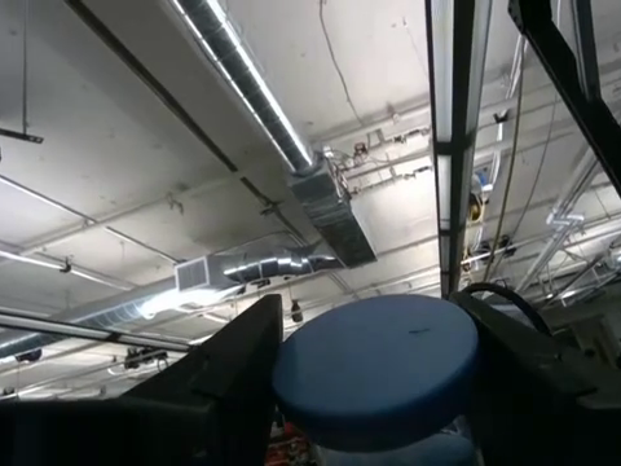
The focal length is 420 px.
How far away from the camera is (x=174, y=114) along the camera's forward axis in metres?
2.31

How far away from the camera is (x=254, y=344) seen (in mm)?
76

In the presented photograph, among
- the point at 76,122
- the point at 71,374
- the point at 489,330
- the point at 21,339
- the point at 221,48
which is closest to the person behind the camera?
the point at 489,330

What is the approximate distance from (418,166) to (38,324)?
2967 millimetres

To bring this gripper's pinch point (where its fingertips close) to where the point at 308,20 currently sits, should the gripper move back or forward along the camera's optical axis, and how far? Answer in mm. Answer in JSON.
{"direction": "forward", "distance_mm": 1825}

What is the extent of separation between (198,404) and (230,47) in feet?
5.90

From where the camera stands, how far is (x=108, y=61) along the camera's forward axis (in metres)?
1.94

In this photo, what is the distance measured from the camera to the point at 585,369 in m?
0.06

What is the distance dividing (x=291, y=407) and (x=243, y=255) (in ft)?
12.43

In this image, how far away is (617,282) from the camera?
480.9 cm

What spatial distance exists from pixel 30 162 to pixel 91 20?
101.0 centimetres

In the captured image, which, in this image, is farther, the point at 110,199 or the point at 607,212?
the point at 607,212

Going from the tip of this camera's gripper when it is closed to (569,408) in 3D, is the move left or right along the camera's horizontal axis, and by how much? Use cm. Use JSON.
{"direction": "right", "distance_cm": 2.1}

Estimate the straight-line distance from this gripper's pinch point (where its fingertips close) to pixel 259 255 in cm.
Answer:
375.2

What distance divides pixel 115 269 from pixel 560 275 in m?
4.98

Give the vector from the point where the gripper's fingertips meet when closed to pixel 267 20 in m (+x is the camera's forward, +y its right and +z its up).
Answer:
(1.783, -0.208, 0.975)

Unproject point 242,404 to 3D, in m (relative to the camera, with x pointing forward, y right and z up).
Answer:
(0.067, -0.011, -0.027)

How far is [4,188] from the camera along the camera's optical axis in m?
2.50

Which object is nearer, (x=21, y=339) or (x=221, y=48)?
(x=221, y=48)

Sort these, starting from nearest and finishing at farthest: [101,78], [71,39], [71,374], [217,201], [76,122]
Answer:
[71,39], [101,78], [76,122], [217,201], [71,374]

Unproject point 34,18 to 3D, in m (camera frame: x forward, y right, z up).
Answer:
(1.705, -1.094, 0.849)

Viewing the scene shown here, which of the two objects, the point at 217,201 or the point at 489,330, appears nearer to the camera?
the point at 489,330

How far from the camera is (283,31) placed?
6.413ft

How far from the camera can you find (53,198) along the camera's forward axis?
2.68 meters

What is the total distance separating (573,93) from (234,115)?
2.09m

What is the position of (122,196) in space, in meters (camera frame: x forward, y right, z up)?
(2.811, -1.237, 0.242)

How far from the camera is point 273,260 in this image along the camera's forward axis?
3820mm
